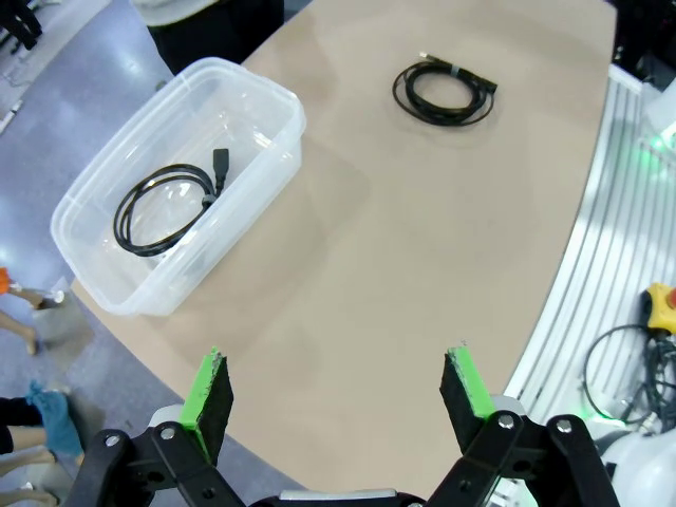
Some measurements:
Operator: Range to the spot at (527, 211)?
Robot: 47.6 cm.
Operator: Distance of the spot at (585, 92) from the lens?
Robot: 53.9 cm.
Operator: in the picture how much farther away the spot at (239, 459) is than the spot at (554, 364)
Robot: 67.9 cm.
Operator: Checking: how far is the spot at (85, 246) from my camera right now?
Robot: 44.8 cm.
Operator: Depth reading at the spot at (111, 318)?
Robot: 47.9 cm.
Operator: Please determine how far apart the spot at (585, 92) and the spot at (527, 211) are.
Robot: 30.7 cm.
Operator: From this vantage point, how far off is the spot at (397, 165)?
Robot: 51.3 cm.
